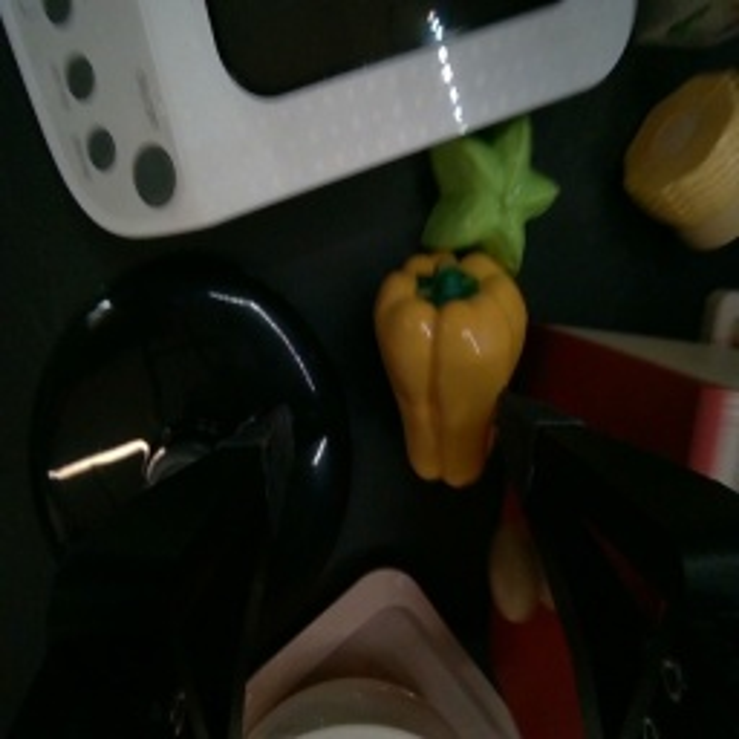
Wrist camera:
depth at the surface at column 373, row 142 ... 13.9 cm
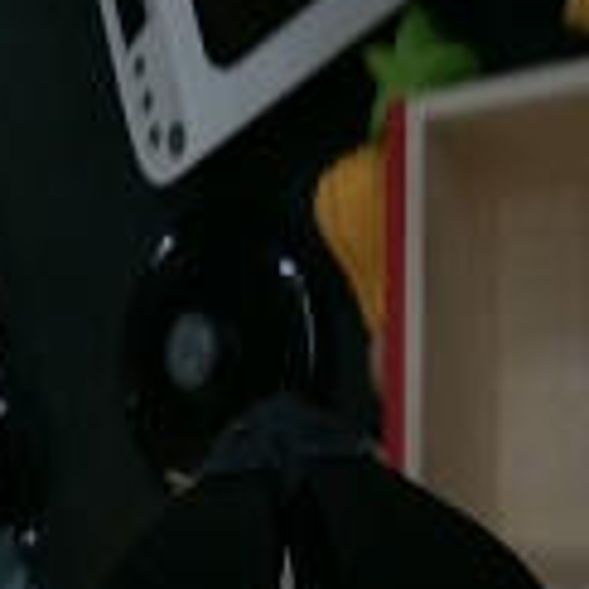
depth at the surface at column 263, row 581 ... 8.4 cm
